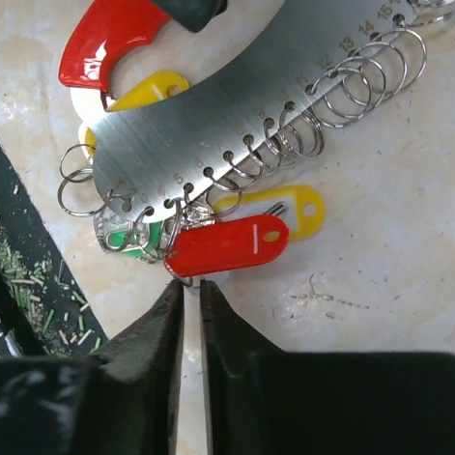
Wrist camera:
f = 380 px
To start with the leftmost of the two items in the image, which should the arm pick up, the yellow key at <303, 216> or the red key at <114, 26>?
The red key
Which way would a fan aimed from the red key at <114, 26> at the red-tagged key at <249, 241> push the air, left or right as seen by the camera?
Right
